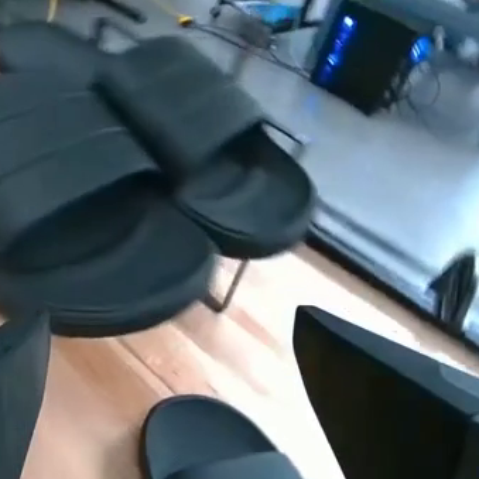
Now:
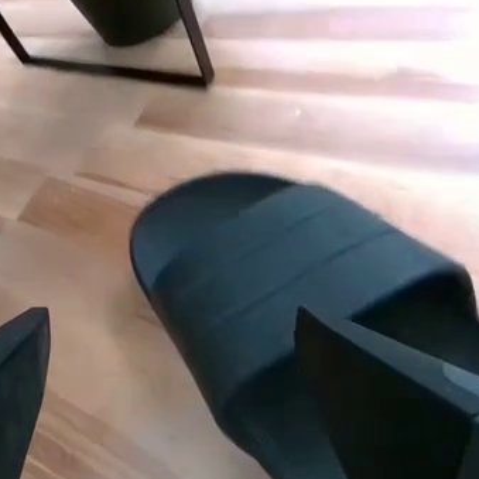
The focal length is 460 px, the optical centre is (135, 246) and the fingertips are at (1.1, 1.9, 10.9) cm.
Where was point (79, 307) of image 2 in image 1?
[69, 441]
